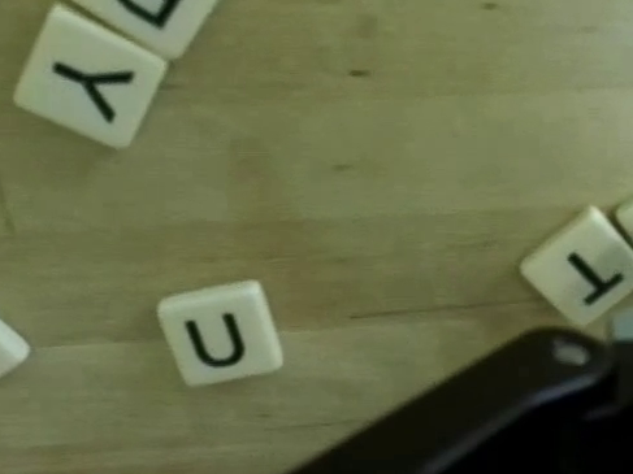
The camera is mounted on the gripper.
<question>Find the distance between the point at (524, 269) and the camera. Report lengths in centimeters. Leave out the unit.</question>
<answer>17.9</answer>
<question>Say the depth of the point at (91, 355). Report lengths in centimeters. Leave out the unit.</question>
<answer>19.4</answer>
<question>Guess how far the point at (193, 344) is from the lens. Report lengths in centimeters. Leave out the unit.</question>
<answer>18.7</answer>
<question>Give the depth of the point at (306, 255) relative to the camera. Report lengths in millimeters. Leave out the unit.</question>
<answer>181</answer>
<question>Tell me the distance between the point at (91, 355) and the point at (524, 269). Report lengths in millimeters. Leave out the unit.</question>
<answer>83</answer>
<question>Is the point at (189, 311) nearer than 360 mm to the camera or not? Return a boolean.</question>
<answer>true</answer>
